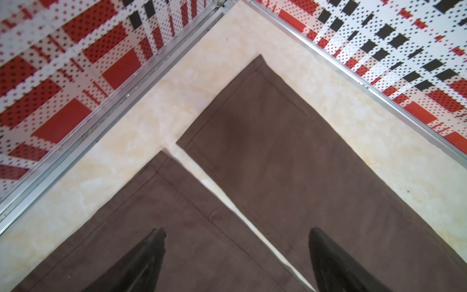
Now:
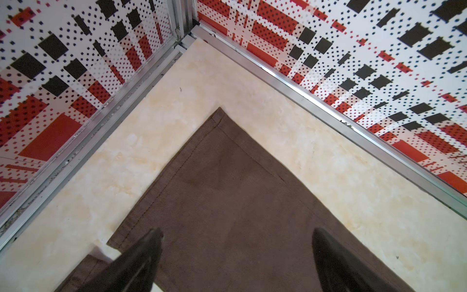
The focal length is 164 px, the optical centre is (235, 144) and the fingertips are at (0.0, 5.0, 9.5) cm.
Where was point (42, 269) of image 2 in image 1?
[126, 158]
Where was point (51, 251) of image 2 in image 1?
[131, 146]
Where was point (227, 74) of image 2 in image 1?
[264, 31]
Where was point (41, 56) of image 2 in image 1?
out of view
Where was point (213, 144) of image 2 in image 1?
[255, 83]
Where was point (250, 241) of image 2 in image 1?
[286, 159]
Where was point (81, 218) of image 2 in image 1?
[152, 125]
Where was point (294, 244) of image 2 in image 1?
[322, 167]
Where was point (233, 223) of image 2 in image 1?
[272, 144]
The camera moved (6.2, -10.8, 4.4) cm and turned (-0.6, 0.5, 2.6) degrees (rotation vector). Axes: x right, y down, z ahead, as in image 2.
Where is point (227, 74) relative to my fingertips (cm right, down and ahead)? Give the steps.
Same point in image 1: (264, 31)
Lens distortion: small, but non-square pixels can throw off triangulation
Estimated depth ~ 29.3 cm
Right of the camera ~ -1.6 cm
Down from the camera ~ -11.6 cm
Offset = (right, down, depth) - fingertips = (-1.6, -11.6, 29.3) - (0.0, 5.0, 9.5) = (-1.6, -16.6, 19.8) cm
Would closing now pinch that exact spot? no
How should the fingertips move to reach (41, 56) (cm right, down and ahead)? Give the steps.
Same point in image 1: out of view, so can't triangulate
Estimated depth ~ 18.0 cm
Right of the camera ~ -21.4 cm
Down from the camera ~ -9.0 cm
Offset = (right, down, depth) - fingertips = (-21.4, -9.0, 18.0) - (0.0, 5.0, 9.5) = (-21.4, -14.0, 8.5) cm
Would closing now pinch that exact spot? no
